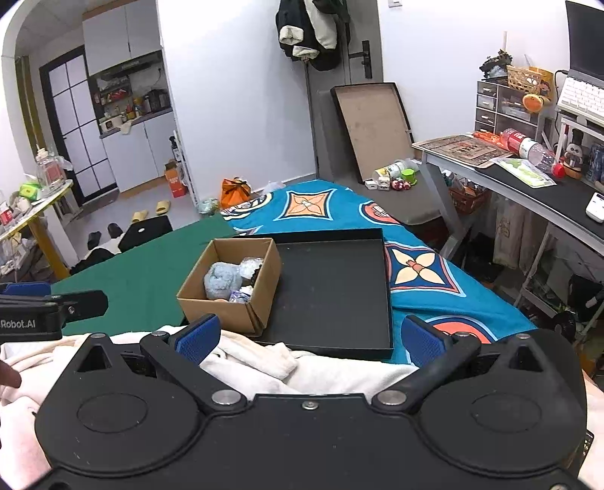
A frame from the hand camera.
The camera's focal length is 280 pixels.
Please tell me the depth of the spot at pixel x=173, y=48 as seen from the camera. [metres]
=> 1.205 m
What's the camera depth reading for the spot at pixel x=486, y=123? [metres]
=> 0.667 m
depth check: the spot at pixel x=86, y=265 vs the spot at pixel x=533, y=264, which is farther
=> the spot at pixel x=86, y=265
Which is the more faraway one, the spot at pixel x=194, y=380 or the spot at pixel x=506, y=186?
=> the spot at pixel x=506, y=186
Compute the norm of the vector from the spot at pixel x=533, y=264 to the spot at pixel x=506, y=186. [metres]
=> 0.415 m
